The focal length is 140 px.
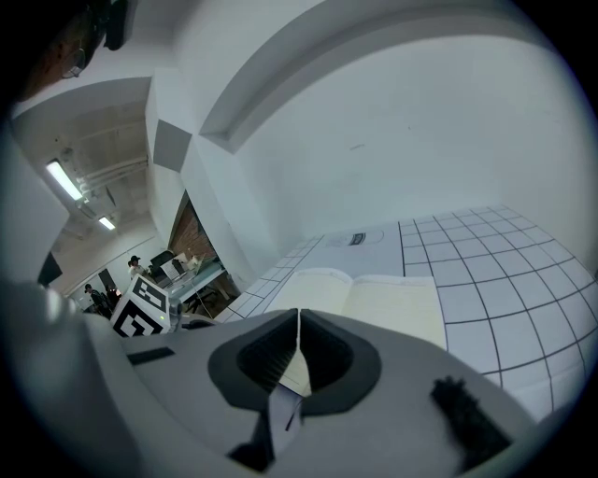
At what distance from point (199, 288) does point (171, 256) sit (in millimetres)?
1298

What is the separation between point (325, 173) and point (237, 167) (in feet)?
1.66

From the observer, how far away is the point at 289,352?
0.261 feet

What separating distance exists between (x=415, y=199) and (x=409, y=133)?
0.21m

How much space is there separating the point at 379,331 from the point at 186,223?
230.0 centimetres

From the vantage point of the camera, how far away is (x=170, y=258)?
1521 mm

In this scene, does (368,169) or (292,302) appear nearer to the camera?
(292,302)

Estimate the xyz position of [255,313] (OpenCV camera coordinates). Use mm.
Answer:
(-105, 173, 294)

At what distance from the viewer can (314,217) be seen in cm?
60.9

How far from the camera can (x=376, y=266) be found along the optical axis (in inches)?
11.30

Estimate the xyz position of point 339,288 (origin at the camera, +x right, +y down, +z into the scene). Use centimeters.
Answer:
(7.8, 10.1, 27.2)

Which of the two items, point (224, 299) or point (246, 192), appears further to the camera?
point (224, 299)

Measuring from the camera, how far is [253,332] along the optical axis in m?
0.06

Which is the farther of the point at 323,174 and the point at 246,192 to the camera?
the point at 246,192

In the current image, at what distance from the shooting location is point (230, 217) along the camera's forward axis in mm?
644

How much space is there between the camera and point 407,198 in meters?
0.39

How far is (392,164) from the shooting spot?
14.68 inches
